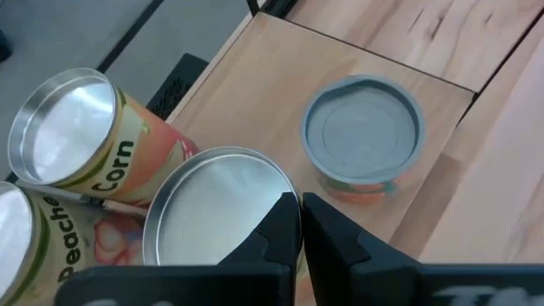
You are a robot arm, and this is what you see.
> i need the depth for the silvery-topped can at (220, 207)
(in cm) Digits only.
12.2
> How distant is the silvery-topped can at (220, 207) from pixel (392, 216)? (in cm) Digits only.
12.5
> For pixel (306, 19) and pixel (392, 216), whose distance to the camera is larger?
pixel (306, 19)
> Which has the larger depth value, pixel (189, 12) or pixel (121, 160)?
pixel (189, 12)
